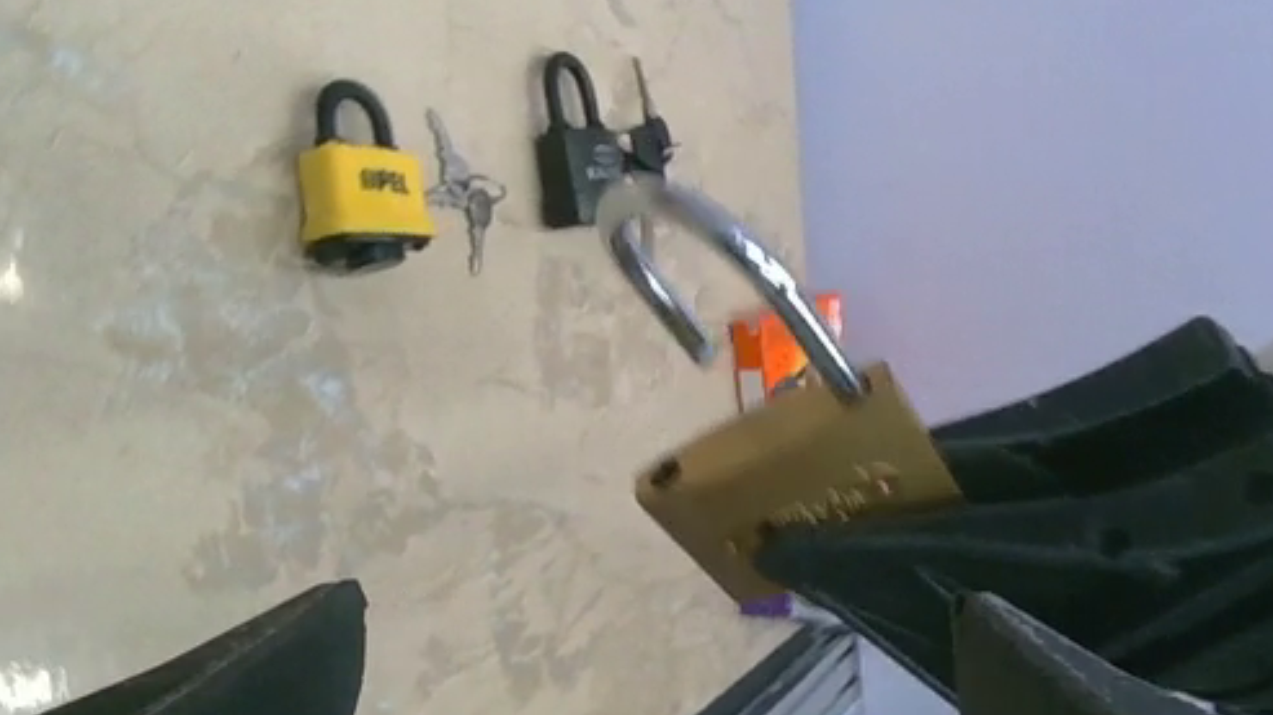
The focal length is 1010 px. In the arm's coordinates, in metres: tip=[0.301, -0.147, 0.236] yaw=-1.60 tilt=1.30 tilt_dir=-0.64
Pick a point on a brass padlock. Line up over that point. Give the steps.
Brass padlock: at (837, 447)
Spot straight below the gripper: left of the picture
Offset right in the picture ≈ 0.080 m
Offset up in the picture ≈ 0.027 m
Picture right, in the arm's axes = (cos(yaw), sin(yaw)) = (cos(-1.60), sin(-1.60)) = (-0.029, -1.000)
Picture up, in the arm's axes = (-sin(yaw), cos(yaw)) = (1.000, -0.029)
Move = offset right × picture right + offset up × picture up = 0.080 × (-0.029, -1.000) + 0.027 × (1.000, -0.029) = (0.025, -0.081) m
New position = tip + move = (0.301, -0.147) + (0.025, -0.081) = (0.326, -0.228) m
Distance to move = √(0.025² + (-0.081)²) = 0.085 m
Lined up already (within 0.02 m)? 0.085 ≥ 0.02, so no
